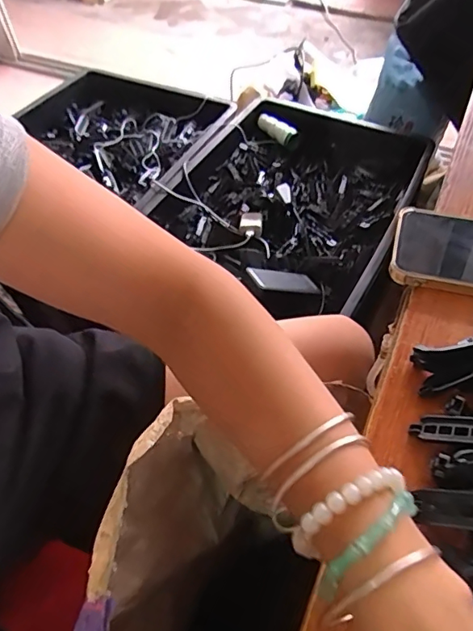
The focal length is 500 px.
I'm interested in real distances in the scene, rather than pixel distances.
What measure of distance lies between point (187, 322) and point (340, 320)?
0.283 metres

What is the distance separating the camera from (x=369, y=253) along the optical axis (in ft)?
2.807

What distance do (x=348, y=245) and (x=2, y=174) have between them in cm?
74.0

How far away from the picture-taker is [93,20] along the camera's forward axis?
2.292 meters

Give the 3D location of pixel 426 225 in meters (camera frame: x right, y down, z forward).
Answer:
(0.160, -0.074, 0.401)

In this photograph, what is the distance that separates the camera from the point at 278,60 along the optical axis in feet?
4.218

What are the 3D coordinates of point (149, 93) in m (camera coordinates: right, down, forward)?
(-0.195, -0.520, 1.220)

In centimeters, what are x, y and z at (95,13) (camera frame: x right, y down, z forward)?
(-60.7, -133.7, 233.9)

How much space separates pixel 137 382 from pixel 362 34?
2.152 meters

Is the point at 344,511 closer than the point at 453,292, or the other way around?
the point at 344,511

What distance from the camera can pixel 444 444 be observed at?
0.278 m

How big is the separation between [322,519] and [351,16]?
241.5cm

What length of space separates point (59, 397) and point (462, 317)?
31.9 centimetres

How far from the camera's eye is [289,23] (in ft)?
7.061

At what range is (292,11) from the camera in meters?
2.205

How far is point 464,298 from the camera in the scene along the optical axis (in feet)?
1.184

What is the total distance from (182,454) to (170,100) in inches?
39.60

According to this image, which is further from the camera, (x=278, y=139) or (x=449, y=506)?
(x=278, y=139)

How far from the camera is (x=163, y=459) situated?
1.234 feet

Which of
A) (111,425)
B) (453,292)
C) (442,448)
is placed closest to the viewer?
(442,448)

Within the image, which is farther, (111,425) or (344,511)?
(111,425)

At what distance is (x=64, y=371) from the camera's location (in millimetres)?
425

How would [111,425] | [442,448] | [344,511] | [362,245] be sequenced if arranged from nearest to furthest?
[344,511], [442,448], [111,425], [362,245]
